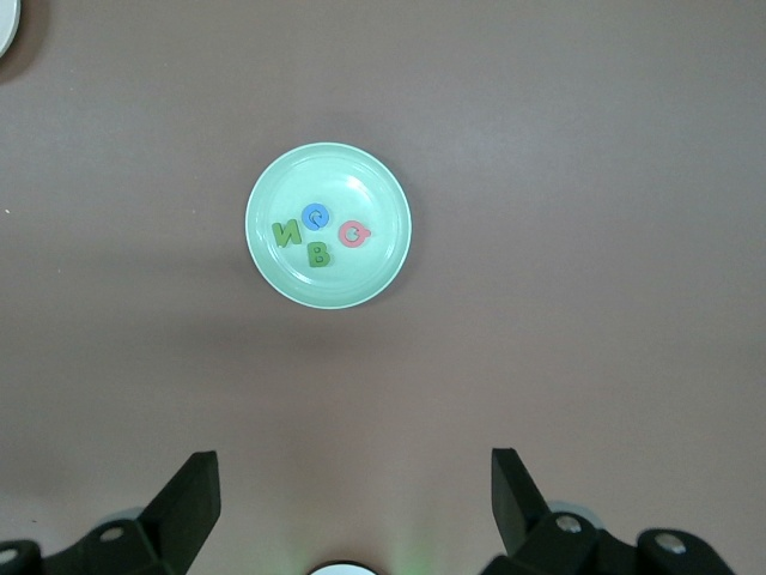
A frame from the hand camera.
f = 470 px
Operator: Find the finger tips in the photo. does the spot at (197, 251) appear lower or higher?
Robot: higher
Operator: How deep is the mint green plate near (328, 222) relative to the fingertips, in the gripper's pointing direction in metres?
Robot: about 0.423 m
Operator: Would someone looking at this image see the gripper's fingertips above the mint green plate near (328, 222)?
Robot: no
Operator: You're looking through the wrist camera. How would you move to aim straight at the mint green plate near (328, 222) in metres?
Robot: 0.056 m to the left and 0.094 m up
